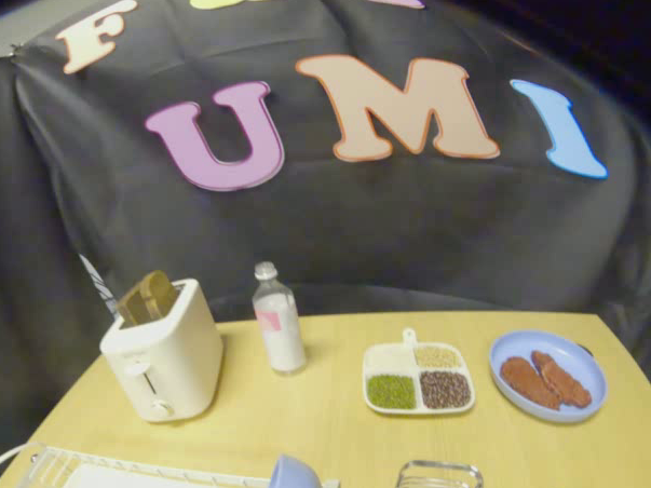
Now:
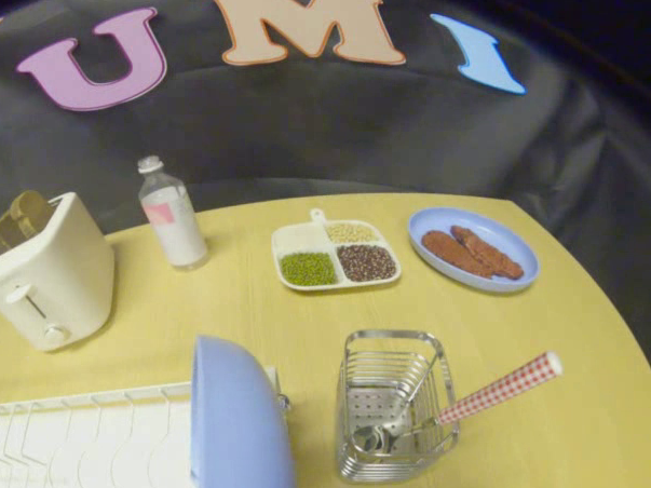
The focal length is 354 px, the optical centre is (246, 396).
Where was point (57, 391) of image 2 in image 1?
[151, 458]
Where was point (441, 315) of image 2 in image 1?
[501, 445]
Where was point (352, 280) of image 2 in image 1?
[428, 406]
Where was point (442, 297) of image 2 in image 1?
[506, 425]
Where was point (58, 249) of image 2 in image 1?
[178, 336]
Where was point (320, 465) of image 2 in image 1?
out of view
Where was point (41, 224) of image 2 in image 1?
[166, 307]
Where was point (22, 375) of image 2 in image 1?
[121, 435]
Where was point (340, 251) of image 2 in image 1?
[423, 376]
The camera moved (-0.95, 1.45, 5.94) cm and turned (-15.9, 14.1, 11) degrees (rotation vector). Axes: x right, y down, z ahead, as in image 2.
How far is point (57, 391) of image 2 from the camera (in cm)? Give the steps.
In image 1: (151, 458)
Lens distortion: too large to triangulate
Depth by eye ~ 40.3 cm
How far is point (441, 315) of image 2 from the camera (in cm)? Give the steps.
In image 1: (501, 445)
Lens distortion: too large to triangulate
Depth by eye ~ 36.3 cm
